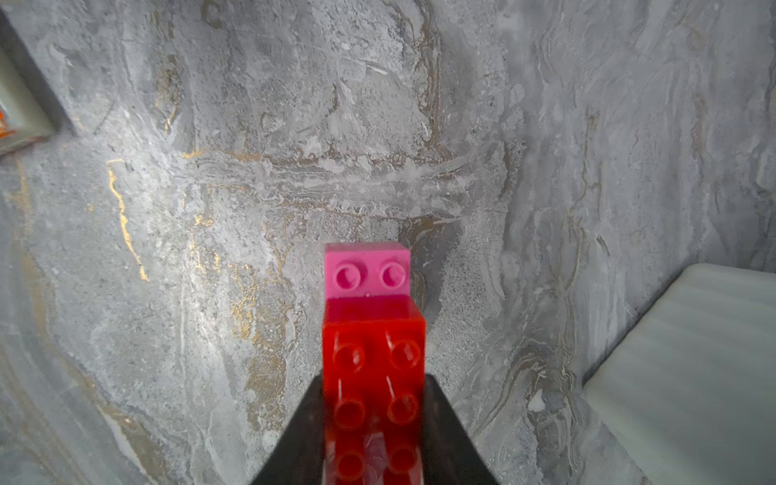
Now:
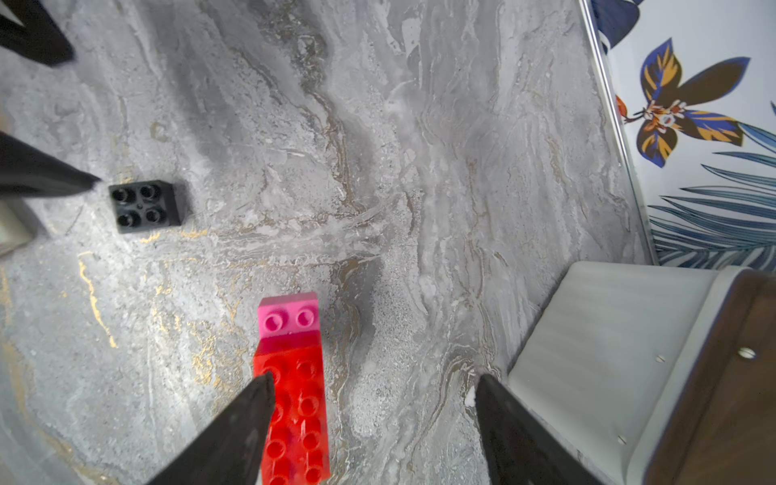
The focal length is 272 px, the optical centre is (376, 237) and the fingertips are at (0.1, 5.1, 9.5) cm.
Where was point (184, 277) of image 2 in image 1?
[228, 208]
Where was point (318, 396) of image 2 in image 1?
[417, 395]
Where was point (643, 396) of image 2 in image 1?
out of view
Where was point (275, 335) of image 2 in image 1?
[348, 296]
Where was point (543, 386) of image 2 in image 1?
[636, 403]
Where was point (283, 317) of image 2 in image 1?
[361, 271]
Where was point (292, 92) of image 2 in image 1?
out of view
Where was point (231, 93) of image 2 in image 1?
out of view
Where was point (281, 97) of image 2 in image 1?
out of view
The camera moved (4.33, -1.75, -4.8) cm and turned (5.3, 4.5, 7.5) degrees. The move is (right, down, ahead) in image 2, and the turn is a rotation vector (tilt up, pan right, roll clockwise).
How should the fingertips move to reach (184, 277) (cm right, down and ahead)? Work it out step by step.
In image 1: (228, 208)
Lens distortion: small, but non-square pixels can throw off triangulation
Depth ≈ 21.4 cm
Right of the camera ≈ -15.2 cm
Down from the camera ≈ 2.9 cm
From the fingertips = (right, down, depth) − fingertips = (-15.2, 2.9, 21.4) − (0.1, 5.1, 9.5) = (-15.3, -2.2, 11.9) cm
If I closed now, would that point be between the fingertips? no
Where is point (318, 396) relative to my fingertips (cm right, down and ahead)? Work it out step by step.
In image 1: (417, 395)
Lens distortion: small
Corrected for the turn = (417, 395) rotated by (-5.3, -4.5, -7.5) degrees = (420, 423)
Shift in x = 420 − 318 = 102 px
Pixels from centre = 420 − 376 = 44 px
Depth = (focal length × move right − pixels from centre × move ahead) ÷ shift = (272 × 4.33 − 44 × (-4.8)) ÷ 102 = (1177.76 − (-211.2)) ÷ 102 = 1388.96 ÷ 102 = 13.6 cm
Right of the camera ≈ -2.9 cm
Down from the camera ≈ 7.4 cm
From the fingertips = (right, down, depth) − fingertips = (-2.9, 7.4, 13.6) − (0.1, 5.1, 9.5) = (-3.0, 2.3, 4.1) cm
If I closed now, would that point be between the fingertips? no
